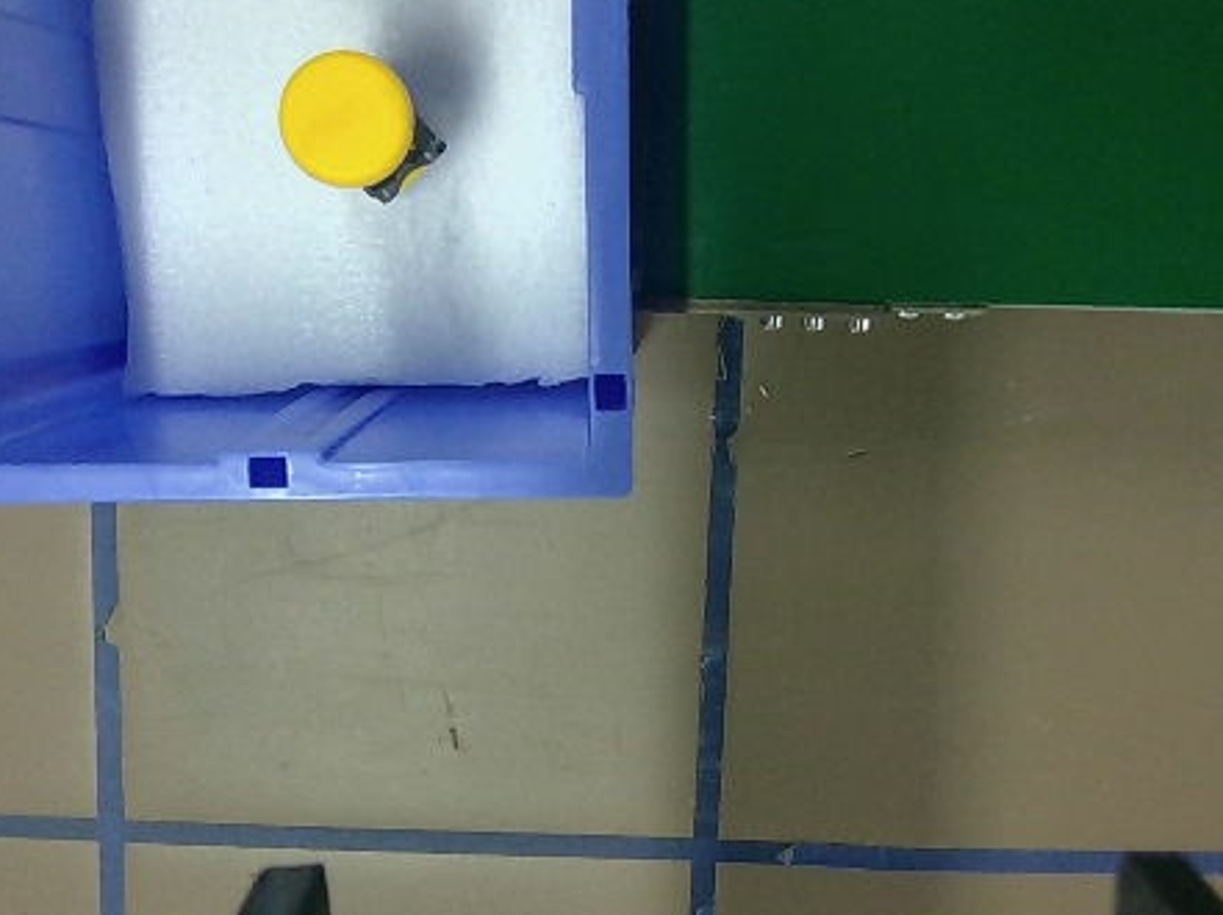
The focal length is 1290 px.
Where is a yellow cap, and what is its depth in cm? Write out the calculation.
Pixel: (348, 106)
Opposite edges: (348, 51), (348, 187)
Span in pixels = 187 - 51 = 136 px
True span ≈ 3.8 cm
Depth = focal length * true span / span in pixels = 1290 * 3.8 / 136 = 36.0 cm
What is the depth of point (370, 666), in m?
0.508
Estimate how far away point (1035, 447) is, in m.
0.493
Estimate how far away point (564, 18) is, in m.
0.440
